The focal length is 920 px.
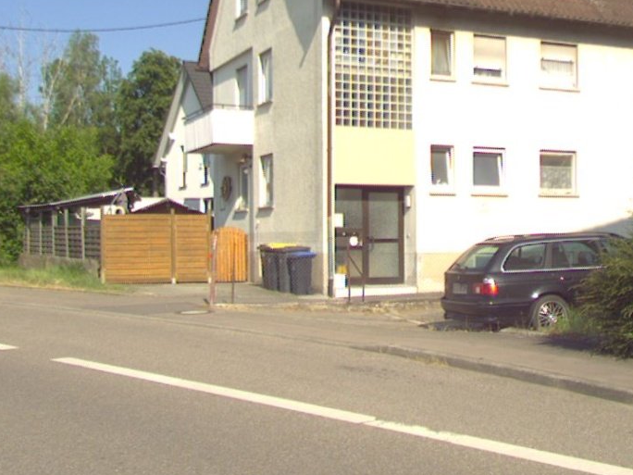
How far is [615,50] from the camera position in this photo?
78.4ft

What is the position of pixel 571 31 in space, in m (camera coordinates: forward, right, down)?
(23.38, 6.57, -5.13)

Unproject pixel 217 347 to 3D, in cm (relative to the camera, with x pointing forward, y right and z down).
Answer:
(1146, -121, 131)

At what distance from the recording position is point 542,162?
76.2 ft

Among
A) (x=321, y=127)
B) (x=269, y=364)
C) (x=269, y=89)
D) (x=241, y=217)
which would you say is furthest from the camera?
(x=241, y=217)

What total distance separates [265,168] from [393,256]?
461cm

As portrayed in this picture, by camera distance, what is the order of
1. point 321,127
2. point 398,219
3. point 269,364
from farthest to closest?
point 398,219 > point 321,127 > point 269,364

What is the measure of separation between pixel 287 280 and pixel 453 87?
281 inches

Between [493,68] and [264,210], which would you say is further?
[264,210]

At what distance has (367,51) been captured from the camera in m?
21.3

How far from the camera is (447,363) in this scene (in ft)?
32.0

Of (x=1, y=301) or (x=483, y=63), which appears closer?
(x=1, y=301)

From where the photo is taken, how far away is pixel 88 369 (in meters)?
9.77

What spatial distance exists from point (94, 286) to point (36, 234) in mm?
11389

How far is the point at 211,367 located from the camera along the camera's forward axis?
383 inches

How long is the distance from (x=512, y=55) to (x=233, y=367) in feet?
49.8

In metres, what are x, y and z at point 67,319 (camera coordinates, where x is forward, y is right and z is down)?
(15.39, -4.06, 1.30)

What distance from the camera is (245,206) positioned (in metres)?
26.3

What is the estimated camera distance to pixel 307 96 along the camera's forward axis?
850 inches

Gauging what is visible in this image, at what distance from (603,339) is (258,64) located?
16531mm

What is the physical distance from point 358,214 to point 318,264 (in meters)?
1.56

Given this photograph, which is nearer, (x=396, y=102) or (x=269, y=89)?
(x=396, y=102)

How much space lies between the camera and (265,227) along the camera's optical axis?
24.5 metres
